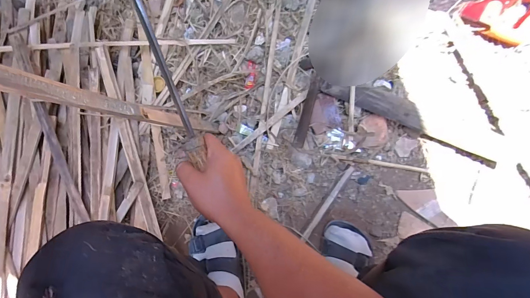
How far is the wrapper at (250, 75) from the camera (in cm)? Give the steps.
Edge pixels: (252, 61), (248, 89)
Physical size ≈ 6.8 cm
Size in pixels = √((252 - 248)² + (89 - 61)²) = 28 px
Focal length ≈ 290 px
Depth = focal length · physical size / size in pixels = 290 · 6.8 / 28 = 70.4 cm
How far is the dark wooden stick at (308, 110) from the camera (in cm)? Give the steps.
Edge pixels: (317, 75), (297, 148)
Physical size ≈ 15.4 cm
Size in pixels = √((317 - 297)² + (148 - 75)²) = 76 px
Depth = focal length · physical size / size in pixels = 290 · 15.4 / 76 = 58.8 cm
